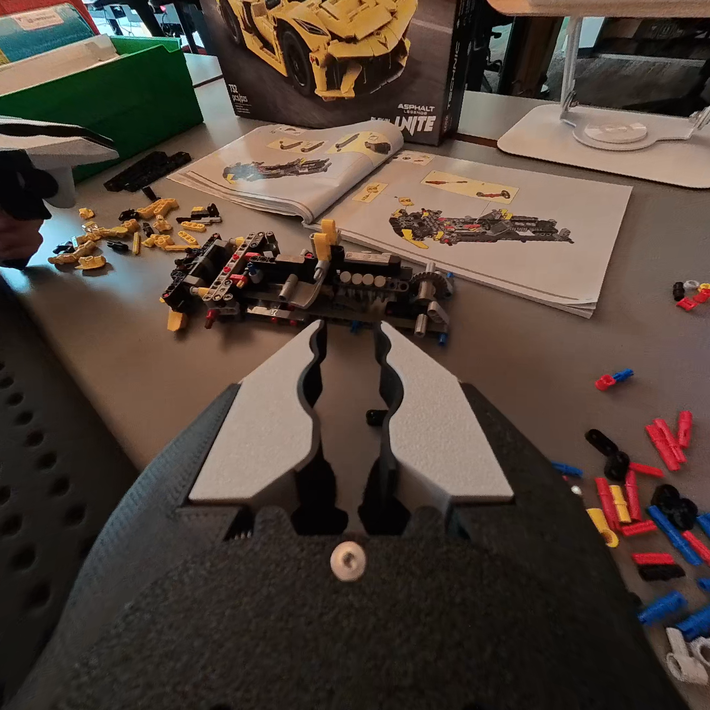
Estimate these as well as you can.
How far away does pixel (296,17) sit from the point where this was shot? Looks like 14.8 inches.
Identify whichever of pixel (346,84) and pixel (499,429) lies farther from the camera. Pixel (346,84).
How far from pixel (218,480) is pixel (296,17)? The distance is about 21.5 inches.
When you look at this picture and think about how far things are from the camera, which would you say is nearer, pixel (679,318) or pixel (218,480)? It looks like pixel (218,480) is nearer.
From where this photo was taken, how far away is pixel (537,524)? It's 2.3 inches away.
